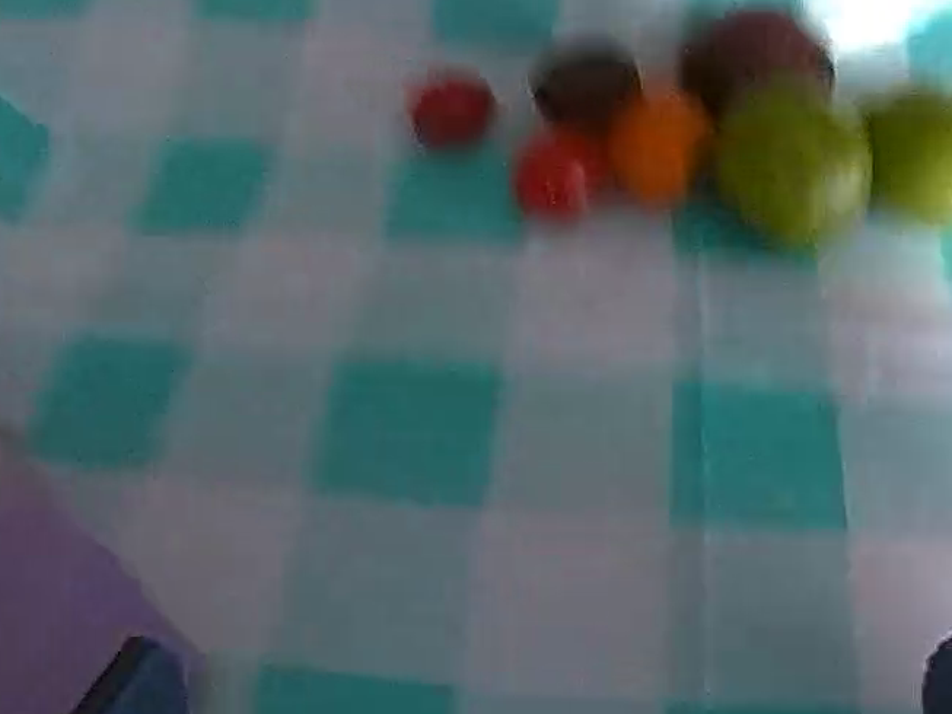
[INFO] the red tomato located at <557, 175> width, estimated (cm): 3.3
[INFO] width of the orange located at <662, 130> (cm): 3.6
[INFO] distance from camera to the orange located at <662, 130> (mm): 321
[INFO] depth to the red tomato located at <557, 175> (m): 0.323
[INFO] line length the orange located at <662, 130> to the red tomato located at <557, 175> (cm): 4.2
